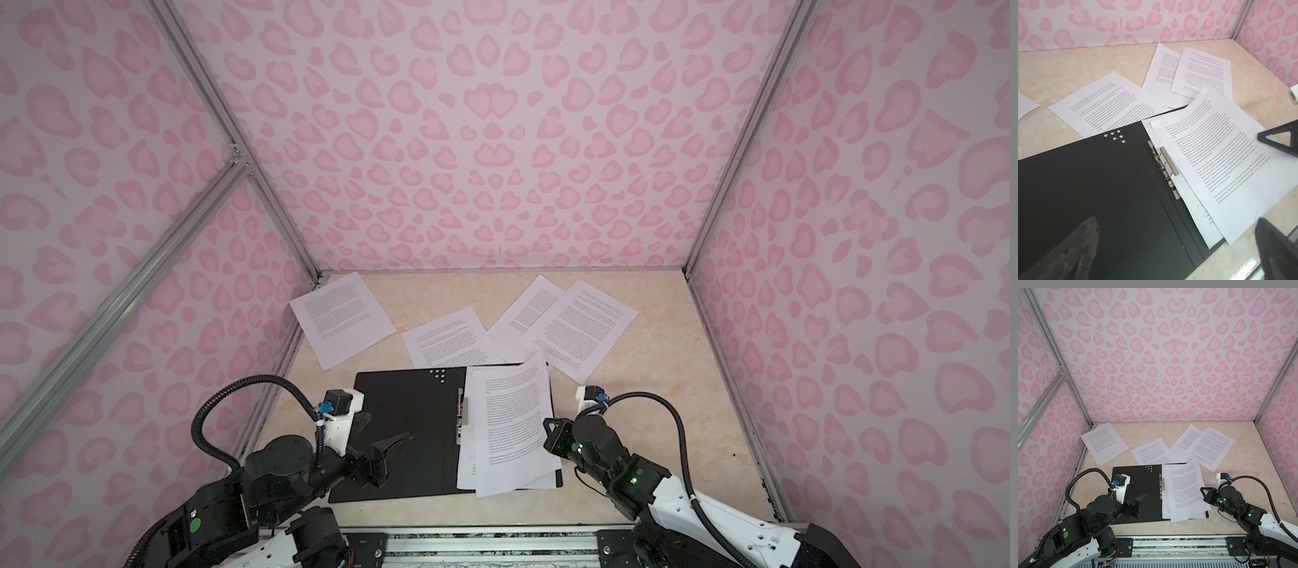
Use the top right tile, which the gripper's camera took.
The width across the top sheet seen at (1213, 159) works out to 8.4in.
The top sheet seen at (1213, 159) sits 15.5in from the camera.
